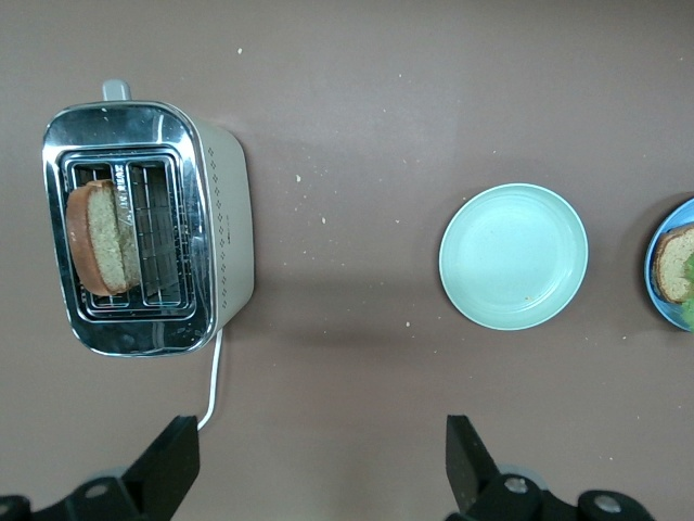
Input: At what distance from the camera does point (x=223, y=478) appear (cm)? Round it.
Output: about 65 cm
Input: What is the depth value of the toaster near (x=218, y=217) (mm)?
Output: about 428 mm
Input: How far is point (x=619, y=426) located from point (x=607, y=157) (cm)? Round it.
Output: about 39 cm
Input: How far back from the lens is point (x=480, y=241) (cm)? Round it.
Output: about 57 cm
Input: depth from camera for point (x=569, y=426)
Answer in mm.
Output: about 625 mm
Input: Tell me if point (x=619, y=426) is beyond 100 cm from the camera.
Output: no
